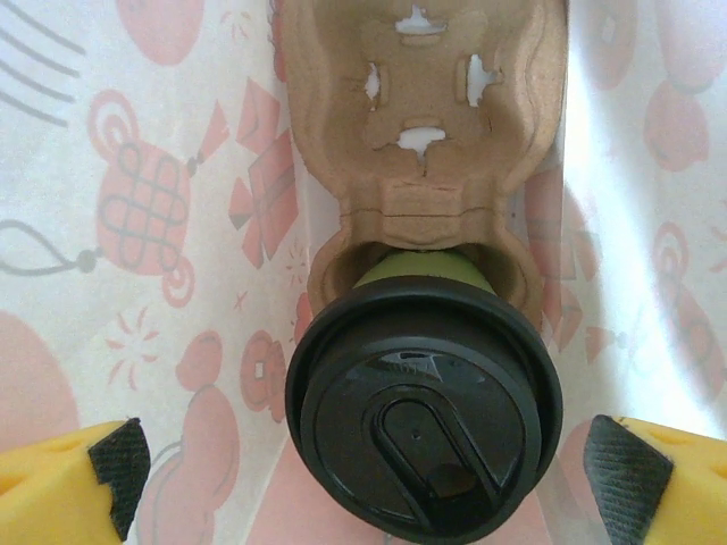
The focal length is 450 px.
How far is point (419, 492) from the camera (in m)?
0.137
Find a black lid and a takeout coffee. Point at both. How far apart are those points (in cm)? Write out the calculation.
Black lid: pixel (506, 370), depth ≈ 12.0 cm
Takeout coffee: pixel (423, 426), depth ≈ 13.0 cm
Gap in the image plane ≈ 2.8 cm
Depth gap = 13.0 - 12.0 = 1.0 cm
Total distance = √(gap in the image plane² + depth gap²) = √(2.8² + 1.0²) = 3.0 cm
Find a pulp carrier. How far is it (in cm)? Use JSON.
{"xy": [426, 137], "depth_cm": 22.0}
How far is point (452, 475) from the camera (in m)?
0.135
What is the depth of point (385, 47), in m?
0.208
